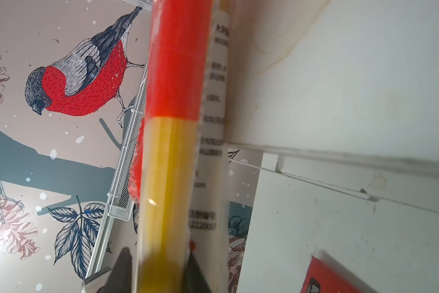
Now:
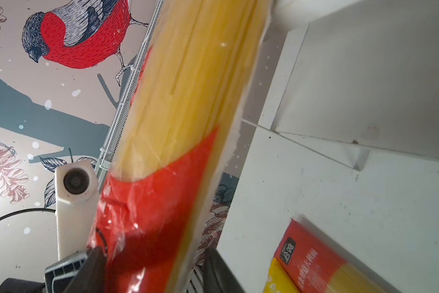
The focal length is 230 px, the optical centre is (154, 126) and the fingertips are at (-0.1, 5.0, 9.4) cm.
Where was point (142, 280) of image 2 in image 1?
out of view
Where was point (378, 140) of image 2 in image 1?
[387, 190]
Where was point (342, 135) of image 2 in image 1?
[349, 182]
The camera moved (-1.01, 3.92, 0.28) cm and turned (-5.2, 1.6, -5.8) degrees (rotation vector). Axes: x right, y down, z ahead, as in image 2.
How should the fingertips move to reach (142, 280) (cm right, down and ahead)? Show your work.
In image 1: out of view, so can't triangulate
Estimated depth ≈ 7.7 cm
Right of the camera ≈ -0.4 cm
Down from the camera ≈ 4.8 cm
From the fingertips = (right, down, depth) - fingertips = (-0.4, 4.8, 7.7) - (-0.1, 5.0, 9.4) = (-0.3, -0.2, -1.7) cm
Would closing now pinch that exact spot? yes
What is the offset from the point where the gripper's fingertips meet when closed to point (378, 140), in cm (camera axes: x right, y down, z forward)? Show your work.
In image 1: (387, 190)
Lens distortion: small
Corrected for the turn = (387, 190) rotated by (5.2, -1.6, 5.8) degrees = (363, 188)
Shift in y = 188 - 140 = 48 px
Pixels from centre = 188 - 126 = 62 px
Depth = (focal length × move down - pixels from centre × move ahead) / shift = (230 × 3.92 - 62 × 0.28) / 48 = (901.6 - 17.36) / 48 = 884.24 / 48 = 18.4 cm
Right of the camera = (x - centre x) × depth / focal length = (378 - 154) × 18.4 / 230 = 17.9 cm
Down from the camera = (y - centre y) × depth / focal length = (140 - 126) × 18.4 / 230 = 1.1 cm
From the fingertips = (right, down, depth) - fingertips = (17.9, 1.1, 18.4) - (-0.1, 5.0, 9.4) = (18.0, -3.9, 9.0) cm
Would closing now pinch that exact spot? no
